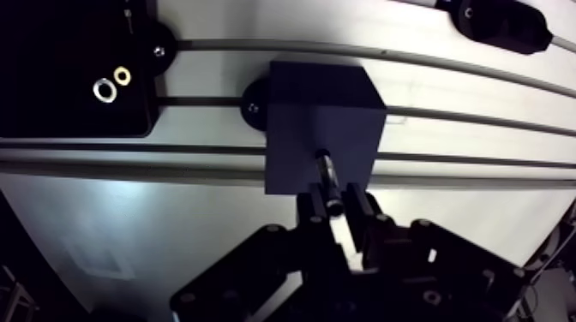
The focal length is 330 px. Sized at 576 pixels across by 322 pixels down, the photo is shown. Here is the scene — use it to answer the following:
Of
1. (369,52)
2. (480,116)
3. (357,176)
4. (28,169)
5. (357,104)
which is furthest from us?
(28,169)

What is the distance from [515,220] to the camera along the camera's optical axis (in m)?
0.36

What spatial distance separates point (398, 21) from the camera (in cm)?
22.2

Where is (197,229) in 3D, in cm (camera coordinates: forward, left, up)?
(35.3, 8.6, -7.2)

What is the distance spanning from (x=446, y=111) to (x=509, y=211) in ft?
0.64

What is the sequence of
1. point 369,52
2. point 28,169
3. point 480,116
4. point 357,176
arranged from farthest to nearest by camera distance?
point 28,169, point 480,116, point 369,52, point 357,176

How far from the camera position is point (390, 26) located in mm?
226

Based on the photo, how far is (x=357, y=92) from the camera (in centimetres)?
20.8

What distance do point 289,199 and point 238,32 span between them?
0.17 meters

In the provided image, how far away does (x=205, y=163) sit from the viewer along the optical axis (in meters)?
0.31

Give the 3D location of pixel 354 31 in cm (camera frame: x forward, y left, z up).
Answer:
(22.9, -5.9, 10.0)

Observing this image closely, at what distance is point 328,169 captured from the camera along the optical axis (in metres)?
0.19

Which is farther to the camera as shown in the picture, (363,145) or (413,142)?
(413,142)

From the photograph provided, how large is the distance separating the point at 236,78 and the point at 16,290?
4.01m

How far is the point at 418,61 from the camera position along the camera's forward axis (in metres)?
0.25

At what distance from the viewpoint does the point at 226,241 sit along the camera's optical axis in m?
0.37

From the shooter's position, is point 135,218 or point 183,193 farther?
point 135,218

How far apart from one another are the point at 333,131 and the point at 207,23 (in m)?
0.12

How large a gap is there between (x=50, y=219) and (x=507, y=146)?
1.824 ft

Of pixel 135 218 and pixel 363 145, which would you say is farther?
pixel 135 218

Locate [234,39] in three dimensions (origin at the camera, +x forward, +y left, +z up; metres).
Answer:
(0.242, 0.032, 0.097)

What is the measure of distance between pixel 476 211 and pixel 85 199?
0.46m

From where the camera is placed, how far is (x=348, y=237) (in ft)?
1.20
